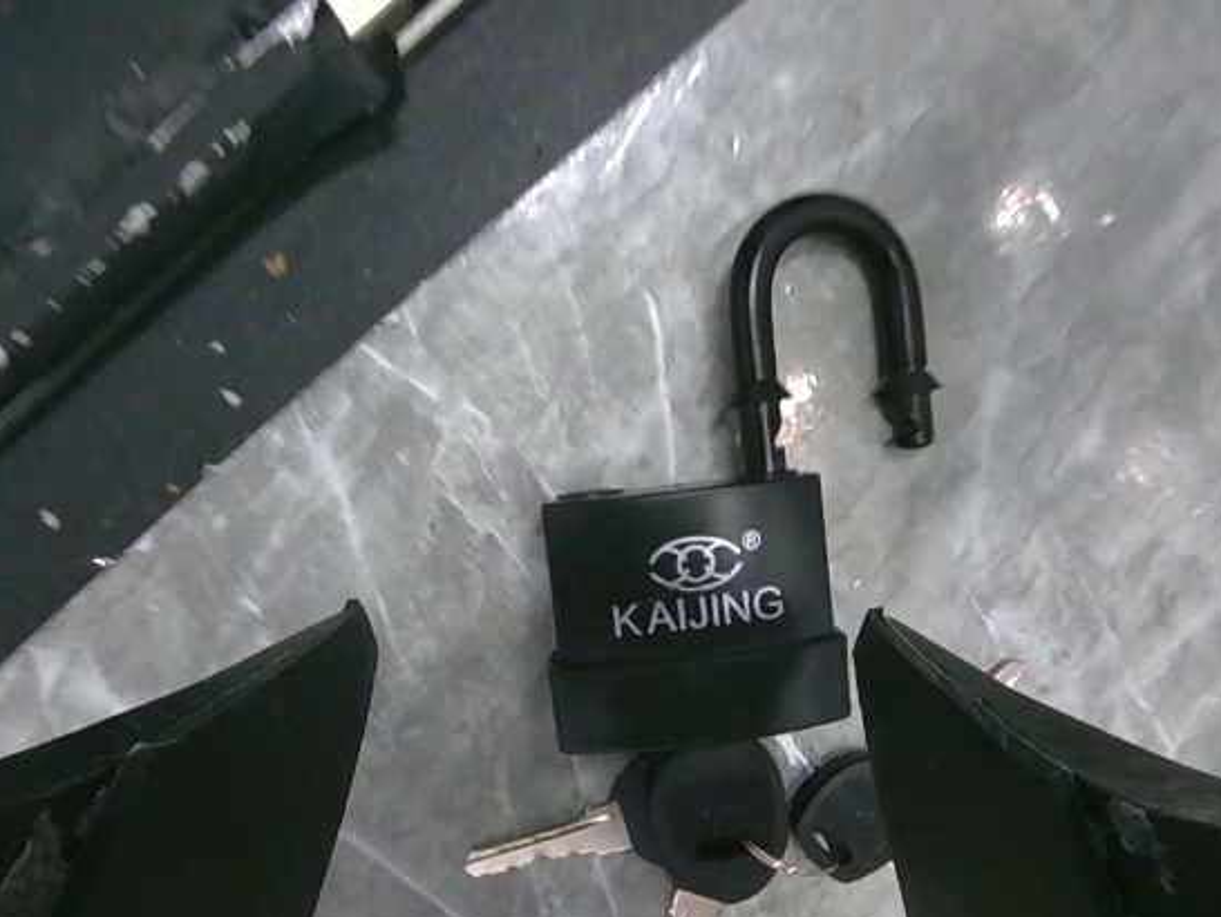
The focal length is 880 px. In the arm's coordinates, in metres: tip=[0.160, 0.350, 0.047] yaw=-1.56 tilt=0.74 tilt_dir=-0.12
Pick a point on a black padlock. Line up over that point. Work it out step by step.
Black padlock: at (696, 636)
Going straight down, the gripper lands at: (604, 624)
Gap right in the picture ~ 0.016 m
Gap up in the picture ~ -0.002 m
Picture right, in the arm's axes = (cos(yaw), sin(yaw)) = (cos(-1.56), sin(-1.56)) = (0.011, -1.000)
Picture up, in the arm's axes = (-sin(yaw), cos(yaw)) = (1.000, 0.011)
Move = gap right * picture right + gap up * picture up = 0.016 * (0.011, -1.000) + (-0.002) * (1.000, 0.011) = (-0.002, -0.016) m
New position = tip + move = (0.160, 0.350) + (-0.002, -0.016) = (0.158, 0.334) m
Distance to move = sqrt((-0.002)**2 + (-0.016)**2) = 0.016 m
Lined up before the move (within 0.02 m)? 0.016 < 0.02, so yes
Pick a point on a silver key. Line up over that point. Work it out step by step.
Silver key: at (692, 915)
Going straight down, the gripper lands at: (604, 624)
Gap right in the picture ~ 0.021 m
Gap up in the picture ~ -0.074 m
Picture right, in the arm's axes = (cos(yaw), sin(yaw)) = (cos(-1.56), sin(-1.56)) = (0.011, -1.000)
Picture up, in the arm's axes = (-sin(yaw), cos(yaw)) = (1.000, 0.011)
Move = gap right * picture right + gap up * picture up = 0.021 * (0.011, -1.000) + (-0.074) * (1.000, 0.011) = (-0.074, -0.022) m
New position = tip + move = (0.160, 0.350) + (-0.074, -0.022) = (0.086, 0.328) m
Distance to move = sqrt((-0.074)**2 + (-0.022)**2) = 0.077 m
Lined up before the move (within 0.02 m)? 0.077 >= 0.02, so no
